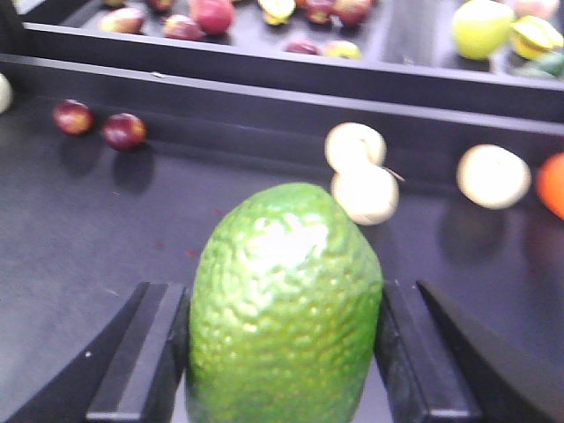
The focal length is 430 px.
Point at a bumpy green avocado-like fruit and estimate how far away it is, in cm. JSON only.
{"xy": [285, 303], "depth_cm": 9.9}
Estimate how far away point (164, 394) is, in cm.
9.4
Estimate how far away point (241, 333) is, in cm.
10.0
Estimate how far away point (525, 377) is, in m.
0.08
